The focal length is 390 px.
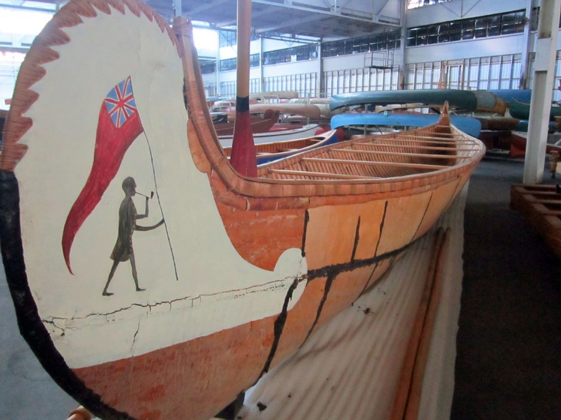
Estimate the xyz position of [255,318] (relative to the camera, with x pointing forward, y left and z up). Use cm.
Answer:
(107, 7, -30)

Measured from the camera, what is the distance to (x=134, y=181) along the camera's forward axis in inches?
30.8

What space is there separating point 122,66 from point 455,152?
3.30 m

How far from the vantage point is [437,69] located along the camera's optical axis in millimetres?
13927

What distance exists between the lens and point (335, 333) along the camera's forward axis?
67.0 inches

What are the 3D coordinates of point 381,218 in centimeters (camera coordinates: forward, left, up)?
(151, -39, -3)

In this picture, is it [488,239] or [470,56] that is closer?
[488,239]

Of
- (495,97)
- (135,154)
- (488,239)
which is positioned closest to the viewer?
(135,154)

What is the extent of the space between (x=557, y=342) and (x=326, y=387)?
112cm

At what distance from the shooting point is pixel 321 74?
17812 mm

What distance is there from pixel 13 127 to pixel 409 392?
51.9 inches

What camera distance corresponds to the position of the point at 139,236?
31.6 inches

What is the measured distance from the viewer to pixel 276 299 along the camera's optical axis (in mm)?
1113

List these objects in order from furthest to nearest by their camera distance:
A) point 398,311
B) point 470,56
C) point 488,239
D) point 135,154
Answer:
point 470,56 > point 488,239 > point 398,311 > point 135,154

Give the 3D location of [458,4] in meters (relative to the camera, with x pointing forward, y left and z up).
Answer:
(12.80, -5.84, 6.74)

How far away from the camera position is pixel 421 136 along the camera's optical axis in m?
4.06

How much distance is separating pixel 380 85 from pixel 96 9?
1664 cm

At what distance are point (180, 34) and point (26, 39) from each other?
23119 millimetres

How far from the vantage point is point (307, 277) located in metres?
1.19

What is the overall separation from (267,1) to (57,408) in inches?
484

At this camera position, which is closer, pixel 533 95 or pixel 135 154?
pixel 135 154

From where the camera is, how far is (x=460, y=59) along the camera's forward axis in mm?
13254

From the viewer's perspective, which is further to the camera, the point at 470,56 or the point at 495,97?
the point at 470,56
